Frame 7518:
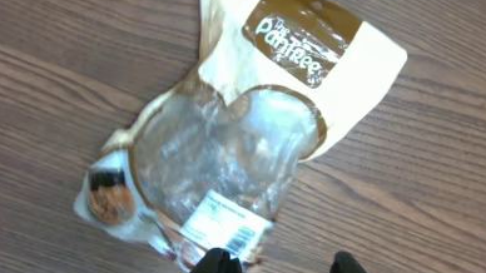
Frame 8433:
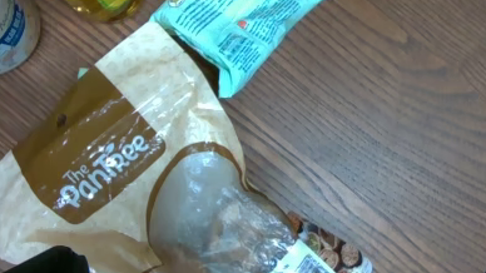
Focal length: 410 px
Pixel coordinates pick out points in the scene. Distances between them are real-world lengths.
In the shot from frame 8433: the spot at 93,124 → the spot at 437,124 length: 24 centimetres
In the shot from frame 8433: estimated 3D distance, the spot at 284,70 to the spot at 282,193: 9 centimetres
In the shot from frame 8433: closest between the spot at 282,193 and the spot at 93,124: the spot at 93,124
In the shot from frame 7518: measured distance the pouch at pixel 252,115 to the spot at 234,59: 4 centimetres
